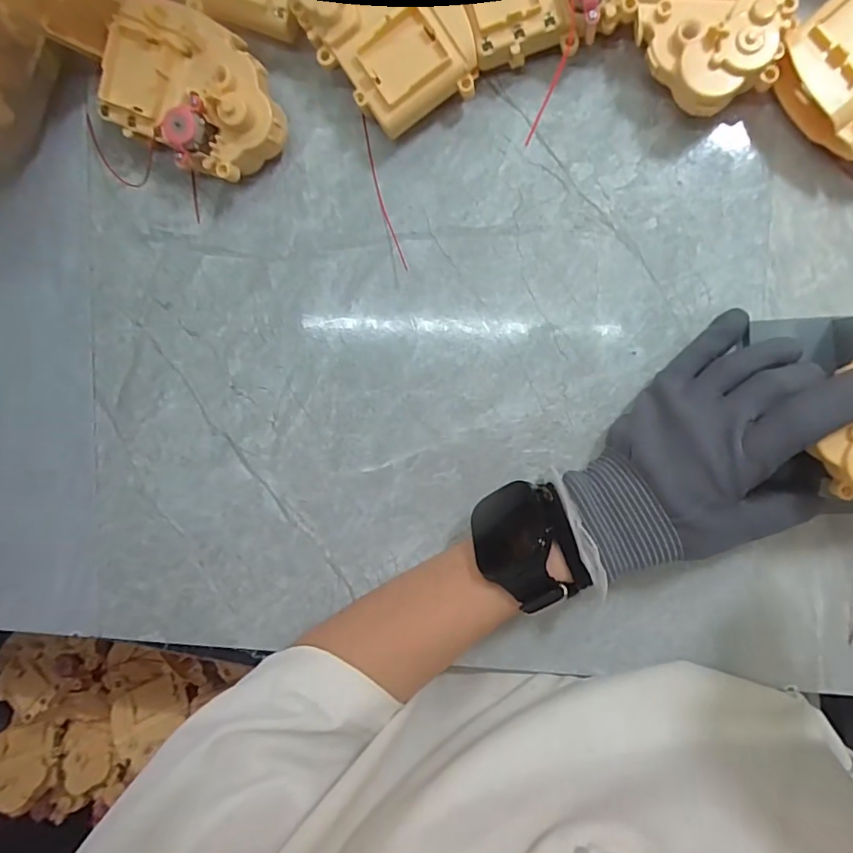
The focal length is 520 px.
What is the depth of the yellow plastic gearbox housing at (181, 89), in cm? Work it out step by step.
Opposite edges: (106, 40), (286, 142)
Real span: about 11.5 cm
Span in pixels = sqrt((286 - 106)^2 + (142 - 40)^2) = 207 px
Distance from the camera = focal length * real span / span in pixels = 520 * 11.5 / 207 = 28.9 cm
